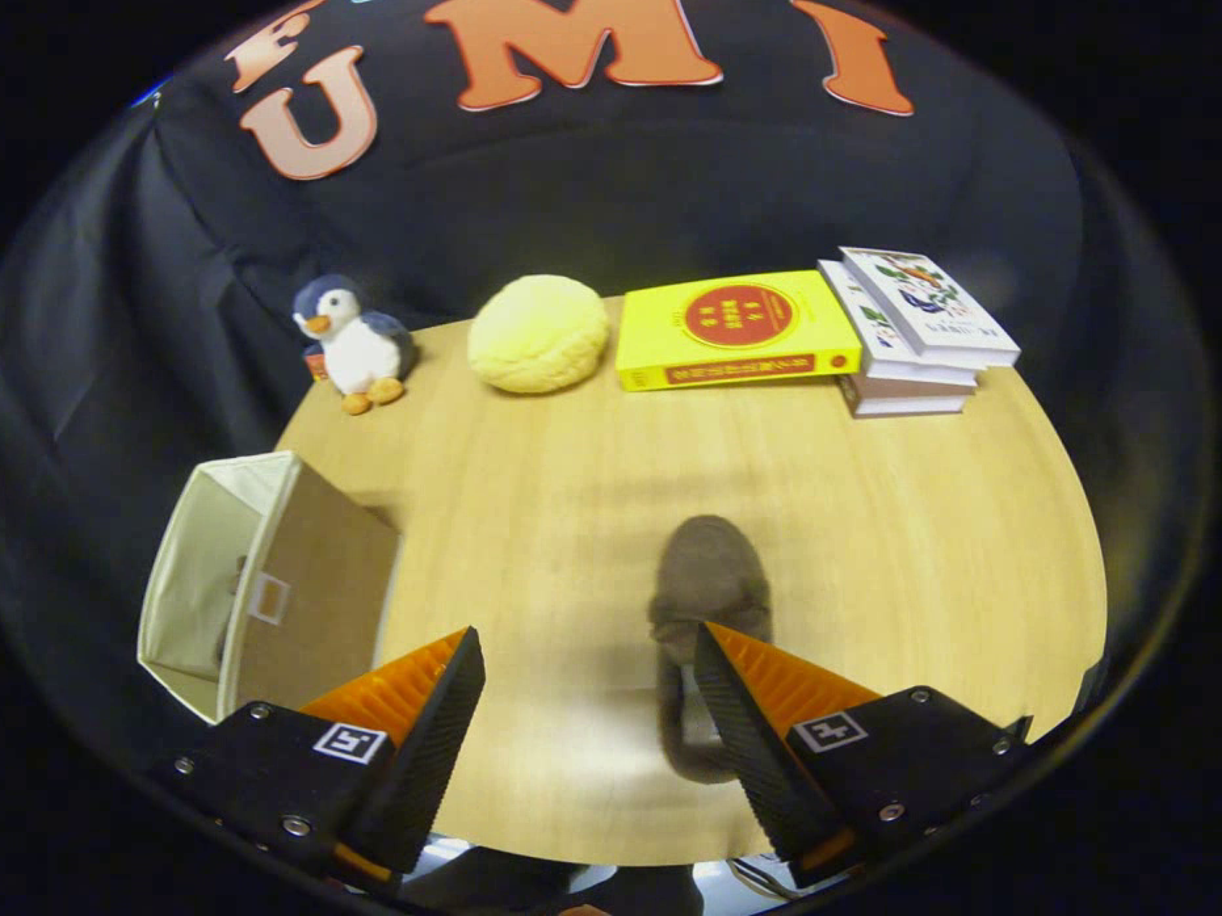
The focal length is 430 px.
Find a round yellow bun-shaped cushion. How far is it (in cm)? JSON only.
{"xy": [540, 323], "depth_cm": 43.5}
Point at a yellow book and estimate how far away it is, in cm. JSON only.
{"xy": [756, 327], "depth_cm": 42.9}
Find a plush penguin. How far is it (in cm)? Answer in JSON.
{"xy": [365, 340], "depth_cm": 51.8}
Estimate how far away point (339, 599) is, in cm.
31.3
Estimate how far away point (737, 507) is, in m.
0.366
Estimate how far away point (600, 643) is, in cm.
32.2
